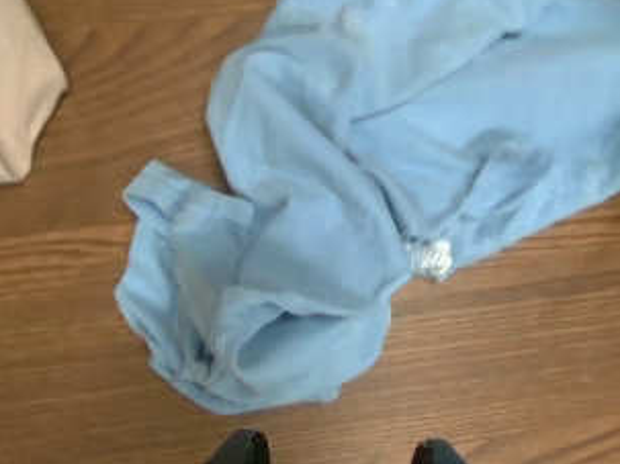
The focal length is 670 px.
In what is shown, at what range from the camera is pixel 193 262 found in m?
0.386

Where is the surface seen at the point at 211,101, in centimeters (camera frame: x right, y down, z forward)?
(-5.8, -7.9, 40.2)

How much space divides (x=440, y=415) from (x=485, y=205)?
131mm

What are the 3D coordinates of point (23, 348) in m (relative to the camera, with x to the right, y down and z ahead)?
(-0.166, 0.068, 0.395)

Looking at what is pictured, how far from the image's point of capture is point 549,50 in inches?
15.91

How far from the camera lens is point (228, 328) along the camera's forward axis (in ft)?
1.179

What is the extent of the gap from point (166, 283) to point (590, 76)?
287 millimetres

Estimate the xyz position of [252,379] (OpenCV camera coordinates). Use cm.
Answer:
(-3.1, 8.1, 36.8)

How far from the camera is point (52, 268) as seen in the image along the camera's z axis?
40.0cm

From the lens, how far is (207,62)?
41.6 cm

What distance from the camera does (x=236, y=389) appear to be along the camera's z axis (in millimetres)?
381

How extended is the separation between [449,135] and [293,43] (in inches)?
4.32

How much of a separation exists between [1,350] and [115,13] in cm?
21.4

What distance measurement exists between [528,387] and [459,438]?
53 mm

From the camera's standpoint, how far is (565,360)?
1.332 ft

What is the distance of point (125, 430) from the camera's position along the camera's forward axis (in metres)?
0.393

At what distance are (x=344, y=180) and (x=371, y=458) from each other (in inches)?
6.59

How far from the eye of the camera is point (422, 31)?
0.417 meters
